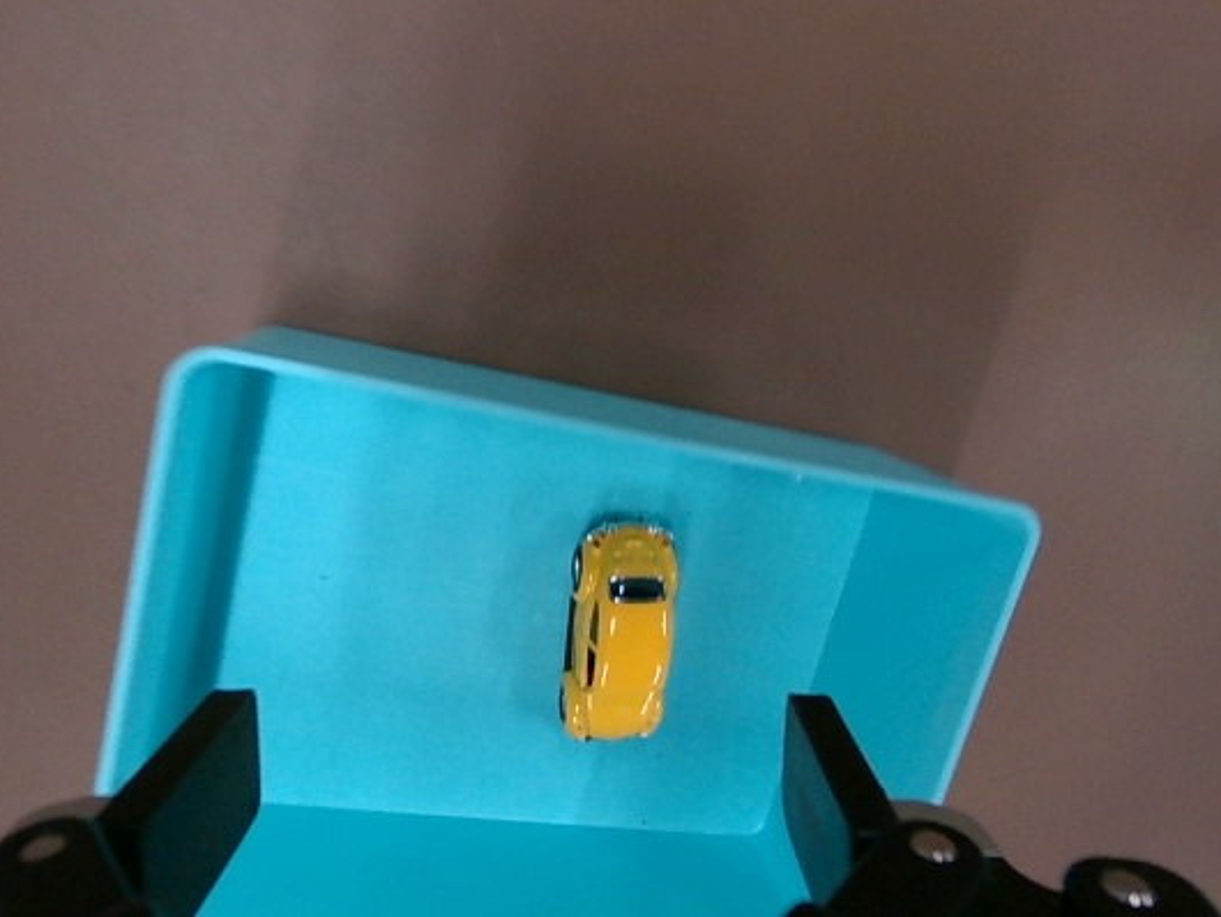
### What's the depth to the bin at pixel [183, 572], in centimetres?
Estimated at 33.0 cm.

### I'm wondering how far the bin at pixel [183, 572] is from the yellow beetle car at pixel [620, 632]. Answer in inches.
approx 7.1 in

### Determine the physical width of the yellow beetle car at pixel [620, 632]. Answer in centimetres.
Approximately 4.8 cm.

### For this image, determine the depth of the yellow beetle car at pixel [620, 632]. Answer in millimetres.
The yellow beetle car at pixel [620, 632] sits about 390 mm away.

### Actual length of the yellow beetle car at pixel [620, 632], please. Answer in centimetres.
It's 10.3 cm long.

